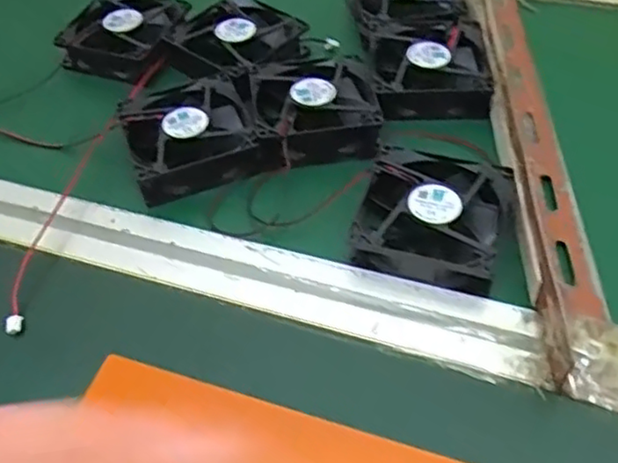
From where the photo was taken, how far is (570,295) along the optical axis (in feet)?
1.145

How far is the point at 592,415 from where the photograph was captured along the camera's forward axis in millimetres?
319

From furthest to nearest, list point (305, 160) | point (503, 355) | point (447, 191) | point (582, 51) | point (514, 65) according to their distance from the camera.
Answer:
1. point (582, 51)
2. point (514, 65)
3. point (305, 160)
4. point (447, 191)
5. point (503, 355)

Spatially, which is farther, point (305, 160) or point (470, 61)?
point (470, 61)

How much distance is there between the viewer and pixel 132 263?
385 millimetres

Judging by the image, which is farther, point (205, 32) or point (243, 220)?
point (205, 32)

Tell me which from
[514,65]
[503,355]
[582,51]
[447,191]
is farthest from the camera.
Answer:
[582,51]

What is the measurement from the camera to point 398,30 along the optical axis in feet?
1.598

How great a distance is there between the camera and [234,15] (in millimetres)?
498

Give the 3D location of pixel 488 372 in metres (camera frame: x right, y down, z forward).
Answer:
(0.088, 0.069, 0.328)

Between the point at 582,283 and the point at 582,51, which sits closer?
the point at 582,283

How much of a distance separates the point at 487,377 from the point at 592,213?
28.7 cm

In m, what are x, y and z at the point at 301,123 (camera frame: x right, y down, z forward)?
(-0.005, -0.068, 0.416)

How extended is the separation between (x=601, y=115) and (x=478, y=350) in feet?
1.019

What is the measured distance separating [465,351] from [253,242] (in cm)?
13.6

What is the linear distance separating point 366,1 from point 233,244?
0.245 meters

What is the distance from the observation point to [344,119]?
420mm

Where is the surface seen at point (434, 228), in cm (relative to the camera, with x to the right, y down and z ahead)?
(6.8, -0.1, 36.3)

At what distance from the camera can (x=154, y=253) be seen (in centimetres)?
38.8

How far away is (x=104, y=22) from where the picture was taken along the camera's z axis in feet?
1.633

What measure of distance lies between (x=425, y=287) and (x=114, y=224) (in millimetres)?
187

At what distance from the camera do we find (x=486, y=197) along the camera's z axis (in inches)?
15.39

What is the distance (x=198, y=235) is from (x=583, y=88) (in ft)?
1.167
